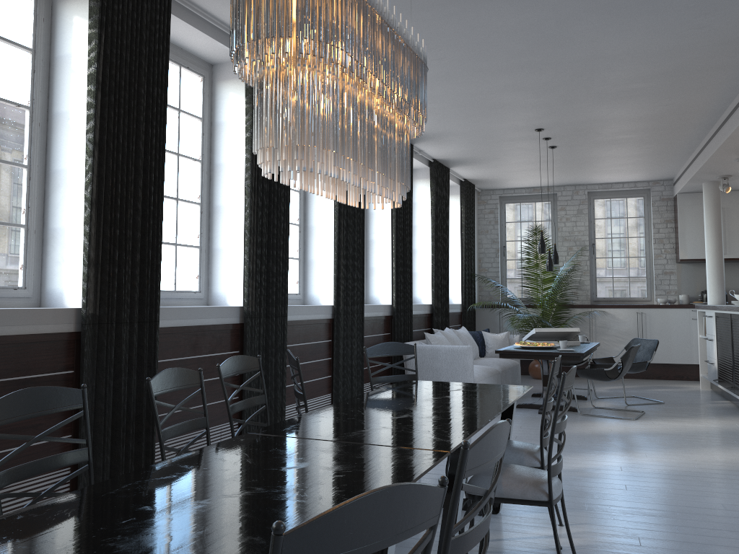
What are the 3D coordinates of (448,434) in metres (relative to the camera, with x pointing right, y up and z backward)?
(0.33, -0.76, -2.65)

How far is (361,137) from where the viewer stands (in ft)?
7.87

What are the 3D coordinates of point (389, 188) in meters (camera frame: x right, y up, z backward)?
(0.08, 0.27, -2.73)

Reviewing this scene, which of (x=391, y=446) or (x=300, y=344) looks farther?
(x=300, y=344)

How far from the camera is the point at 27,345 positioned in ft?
10.7

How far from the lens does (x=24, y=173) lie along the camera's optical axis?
3684 millimetres

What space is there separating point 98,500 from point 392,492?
1136 mm

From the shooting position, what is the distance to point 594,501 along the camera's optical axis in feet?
13.1

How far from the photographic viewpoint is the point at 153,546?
4.72 feet

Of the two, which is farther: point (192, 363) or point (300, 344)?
point (300, 344)

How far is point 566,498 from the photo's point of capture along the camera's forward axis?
405cm

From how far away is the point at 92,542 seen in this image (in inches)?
57.7

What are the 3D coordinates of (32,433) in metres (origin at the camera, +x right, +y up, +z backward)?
(-1.73, -0.93, -3.28)

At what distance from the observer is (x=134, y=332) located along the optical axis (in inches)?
151

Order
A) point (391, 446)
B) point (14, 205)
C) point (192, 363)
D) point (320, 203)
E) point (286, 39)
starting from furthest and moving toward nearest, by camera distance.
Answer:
1. point (320, 203)
2. point (192, 363)
3. point (14, 205)
4. point (391, 446)
5. point (286, 39)

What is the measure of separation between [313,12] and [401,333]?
6.04m

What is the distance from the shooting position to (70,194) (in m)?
3.70

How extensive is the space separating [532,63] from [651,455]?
3423mm

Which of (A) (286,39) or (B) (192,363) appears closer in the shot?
(A) (286,39)

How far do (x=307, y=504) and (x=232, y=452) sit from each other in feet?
2.25

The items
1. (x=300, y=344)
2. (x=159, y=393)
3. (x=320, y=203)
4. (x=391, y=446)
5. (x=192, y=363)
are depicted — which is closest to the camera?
(x=391, y=446)

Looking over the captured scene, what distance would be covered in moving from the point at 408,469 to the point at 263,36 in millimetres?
1525

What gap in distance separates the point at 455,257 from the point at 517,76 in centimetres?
514
